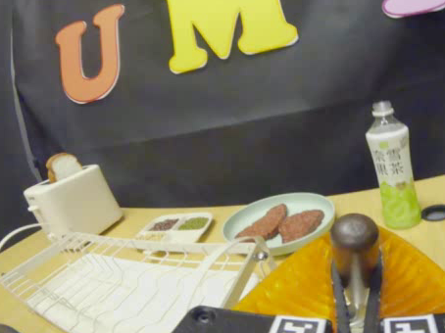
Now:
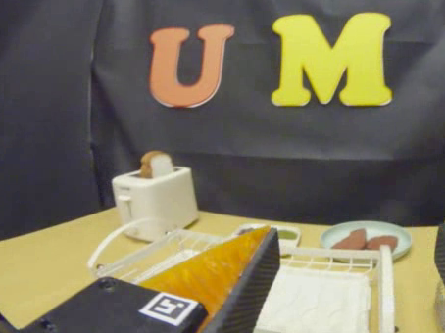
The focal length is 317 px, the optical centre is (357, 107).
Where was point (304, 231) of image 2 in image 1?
[217, 216]
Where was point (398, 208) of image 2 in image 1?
[335, 167]
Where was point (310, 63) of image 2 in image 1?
[199, 18]
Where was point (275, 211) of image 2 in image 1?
[199, 194]
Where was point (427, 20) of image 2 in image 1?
out of view
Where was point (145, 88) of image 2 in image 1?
[60, 92]
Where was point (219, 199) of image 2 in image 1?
[146, 191]
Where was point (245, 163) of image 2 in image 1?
[161, 145]
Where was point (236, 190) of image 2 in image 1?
[160, 178]
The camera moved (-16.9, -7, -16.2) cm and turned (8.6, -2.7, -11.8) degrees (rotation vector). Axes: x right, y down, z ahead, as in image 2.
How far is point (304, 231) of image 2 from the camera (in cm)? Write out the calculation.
In image 1: (217, 216)
Lens distortion: too large to triangulate
Depth by eye ~ 69.9 cm
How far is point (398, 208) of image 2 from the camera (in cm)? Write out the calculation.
In image 1: (335, 167)
Lens distortion: too large to triangulate
Depth by eye ~ 84.9 cm
